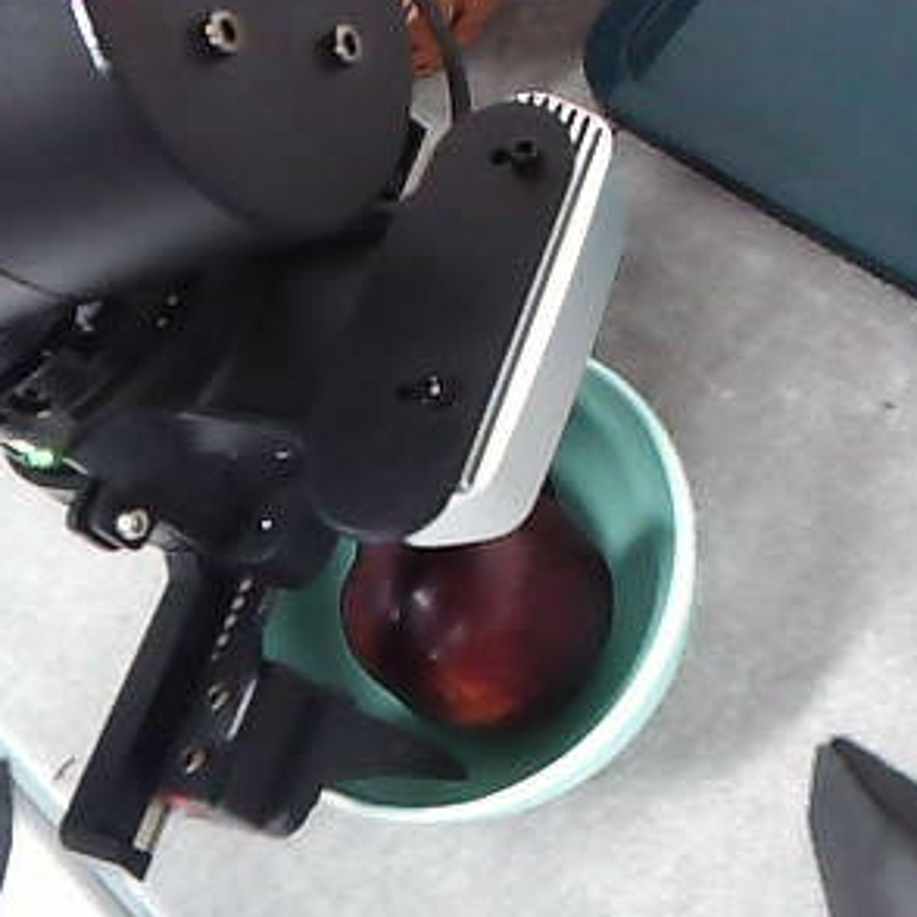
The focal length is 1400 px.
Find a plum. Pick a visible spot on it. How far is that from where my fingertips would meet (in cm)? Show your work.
Where the fingertips would meet: at (422, 789), depth ≈ 12.3 cm
Plum: at (478, 619), depth ≈ 30.6 cm
Ahead = object depth − fingertip depth = 30.6 − 12.3 = 18.3 cm
Right of the fingertips ≈ 1.4 cm
Down from the fingertips ≈ 0.7 cm
Total distance = √(ahead² + right² + down²) = √(18.3² + 1.4² + 0.7²) = 18.4 cm
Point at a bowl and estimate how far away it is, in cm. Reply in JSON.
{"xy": [653, 553], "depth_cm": 31.5}
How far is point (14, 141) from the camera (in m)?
0.16
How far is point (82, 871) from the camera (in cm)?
39.6
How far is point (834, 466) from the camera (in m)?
0.36
